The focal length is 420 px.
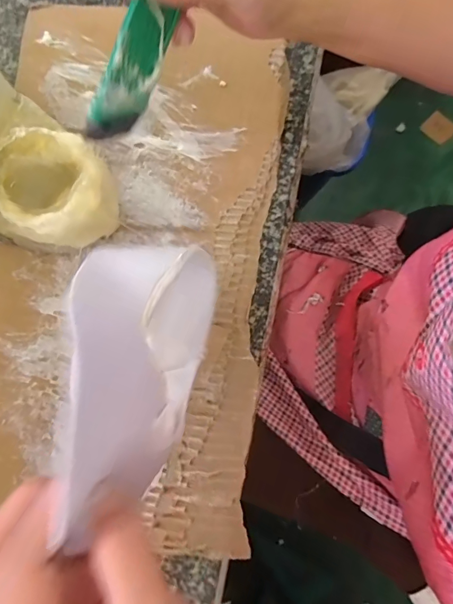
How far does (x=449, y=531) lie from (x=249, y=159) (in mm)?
266

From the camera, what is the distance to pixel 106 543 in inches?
5.90

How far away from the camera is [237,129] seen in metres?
0.322

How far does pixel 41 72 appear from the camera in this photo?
0.321 metres

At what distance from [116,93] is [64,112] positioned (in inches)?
4.29

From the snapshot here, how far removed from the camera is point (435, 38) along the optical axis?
262 millimetres

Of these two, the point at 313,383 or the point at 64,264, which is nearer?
the point at 64,264

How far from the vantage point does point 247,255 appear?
31.9 centimetres

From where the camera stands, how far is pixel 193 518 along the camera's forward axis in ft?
0.990

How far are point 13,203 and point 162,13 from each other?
0.512 ft

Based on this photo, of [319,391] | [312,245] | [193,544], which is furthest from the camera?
[312,245]

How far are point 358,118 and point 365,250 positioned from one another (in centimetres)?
32.6

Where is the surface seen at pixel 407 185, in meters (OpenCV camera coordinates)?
(0.492, -0.322, 1.133)

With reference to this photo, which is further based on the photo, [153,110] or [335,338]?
[335,338]

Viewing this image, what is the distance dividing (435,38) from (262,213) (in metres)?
0.160

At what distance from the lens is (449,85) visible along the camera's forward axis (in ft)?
0.951

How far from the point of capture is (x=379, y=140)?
1094mm

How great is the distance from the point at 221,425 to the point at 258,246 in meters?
0.135

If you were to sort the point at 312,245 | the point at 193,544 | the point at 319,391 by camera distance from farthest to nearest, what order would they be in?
1. the point at 312,245
2. the point at 319,391
3. the point at 193,544

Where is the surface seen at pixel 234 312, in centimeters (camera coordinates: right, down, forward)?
(0.5, 0.7, 31.3)

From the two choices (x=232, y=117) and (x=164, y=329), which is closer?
(x=164, y=329)

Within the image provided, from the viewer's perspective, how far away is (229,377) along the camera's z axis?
0.309 meters

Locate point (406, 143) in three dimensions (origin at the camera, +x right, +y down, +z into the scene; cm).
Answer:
(47.9, -42.9, 110.0)
